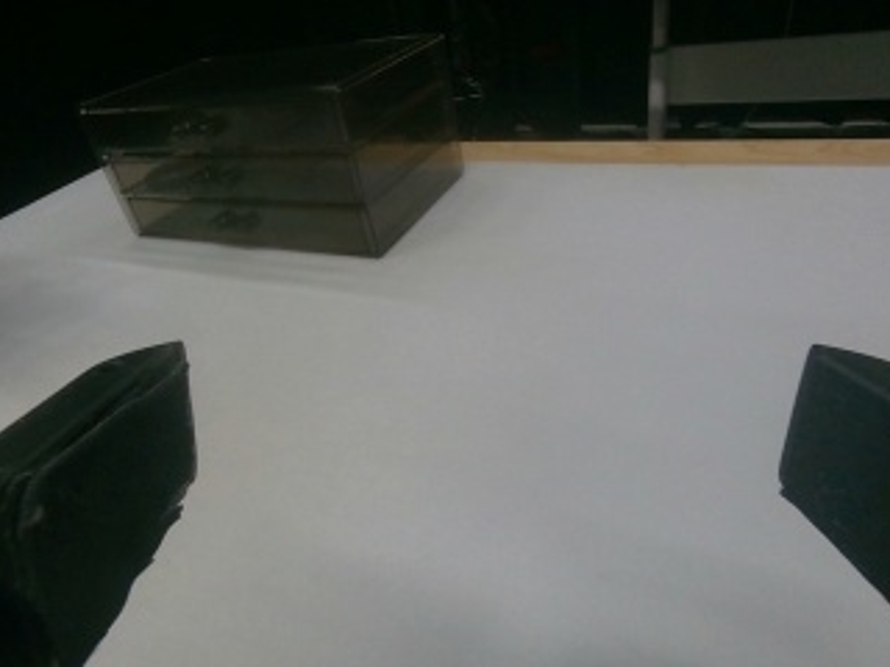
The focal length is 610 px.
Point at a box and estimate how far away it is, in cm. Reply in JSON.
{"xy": [285, 148], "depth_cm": 35.9}
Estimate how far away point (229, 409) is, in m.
0.28
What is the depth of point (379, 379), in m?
0.28
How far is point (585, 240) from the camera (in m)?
0.35
